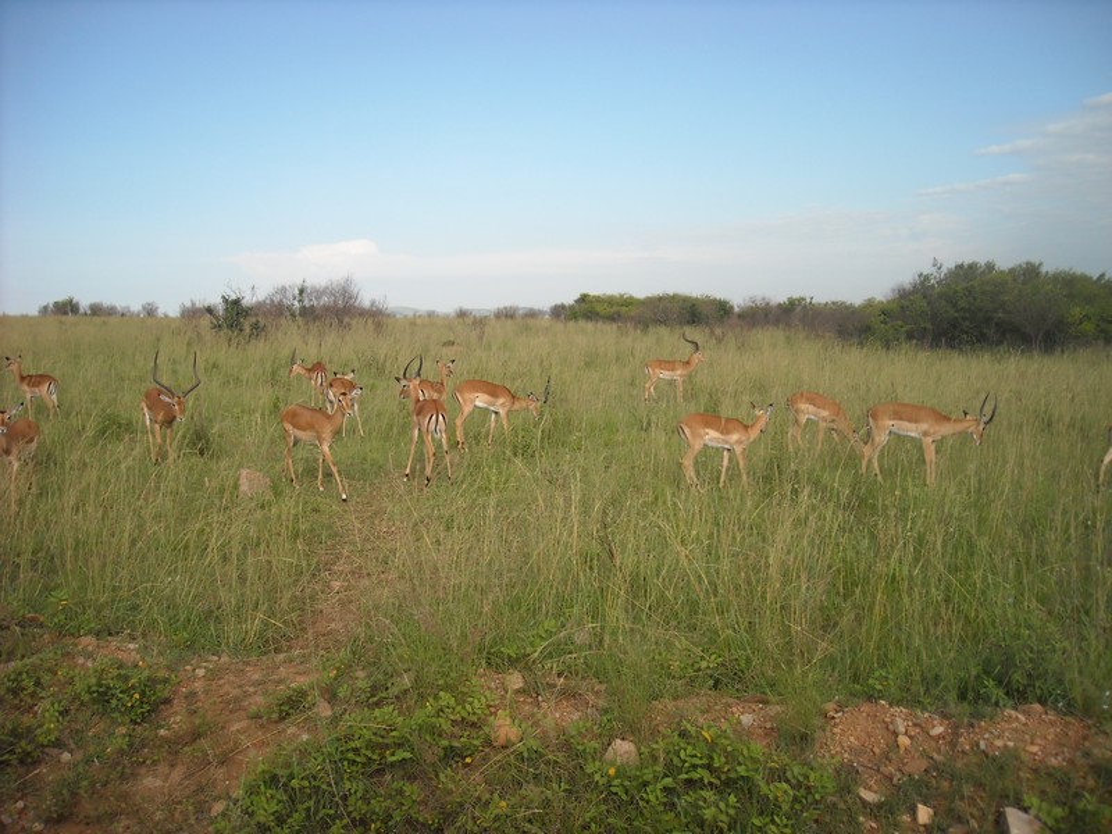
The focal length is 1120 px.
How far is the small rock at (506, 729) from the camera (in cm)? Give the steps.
Endpoints: (504, 711), (504, 747)
Real size ≈ 15.4 cm
Size in the image = 747 − 711 = 36 px
Depth = focal length × real size / size in the image = 1120 × 15.4 / 36 = 479.1 cm
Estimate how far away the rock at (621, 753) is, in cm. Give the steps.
Endpoints: (603, 757), (639, 757)
Real size ≈ 14.3 cm
Size in the image = 639 − 603 = 36 px
Depth = focal length × real size / size in the image = 1120 × 14.3 / 36 = 444.9 cm
